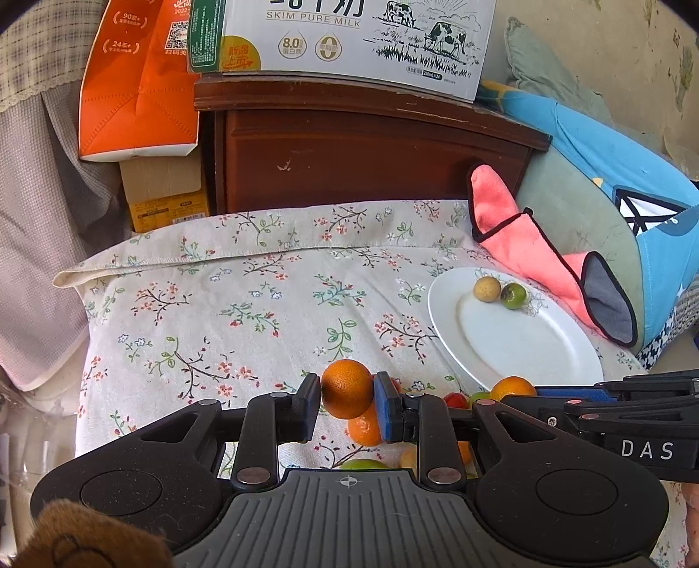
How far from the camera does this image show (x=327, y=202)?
373 mm

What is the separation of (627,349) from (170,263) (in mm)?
557

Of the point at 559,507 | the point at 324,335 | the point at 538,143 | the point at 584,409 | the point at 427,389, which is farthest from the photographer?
the point at 538,143

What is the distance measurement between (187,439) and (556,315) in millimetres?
378

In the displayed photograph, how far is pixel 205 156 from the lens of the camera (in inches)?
15.07

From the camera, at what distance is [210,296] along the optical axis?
0.274 meters

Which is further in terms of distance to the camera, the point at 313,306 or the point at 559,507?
the point at 313,306

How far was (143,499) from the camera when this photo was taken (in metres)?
0.045

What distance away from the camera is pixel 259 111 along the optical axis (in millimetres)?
273

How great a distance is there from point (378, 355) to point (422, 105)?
0.270 meters

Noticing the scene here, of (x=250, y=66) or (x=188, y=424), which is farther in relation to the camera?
(x=250, y=66)

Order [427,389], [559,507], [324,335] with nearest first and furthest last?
[559,507], [427,389], [324,335]

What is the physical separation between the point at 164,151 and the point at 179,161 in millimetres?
40

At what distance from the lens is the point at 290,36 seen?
10.31 inches

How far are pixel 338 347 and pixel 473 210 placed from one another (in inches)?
11.46

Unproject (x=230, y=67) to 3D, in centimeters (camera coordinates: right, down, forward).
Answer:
(-12.8, -25.0, 26.3)

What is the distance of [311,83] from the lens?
0.256m

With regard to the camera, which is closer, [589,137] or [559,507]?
[559,507]

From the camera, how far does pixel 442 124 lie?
1.095 feet

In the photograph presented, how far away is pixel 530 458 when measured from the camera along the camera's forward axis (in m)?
0.059

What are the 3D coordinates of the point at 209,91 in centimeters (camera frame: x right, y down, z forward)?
(-12.9, -19.3, 23.3)

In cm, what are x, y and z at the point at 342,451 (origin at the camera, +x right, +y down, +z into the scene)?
(-0.5, 9.4, 19.1)

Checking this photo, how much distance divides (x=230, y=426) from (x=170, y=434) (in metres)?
0.020
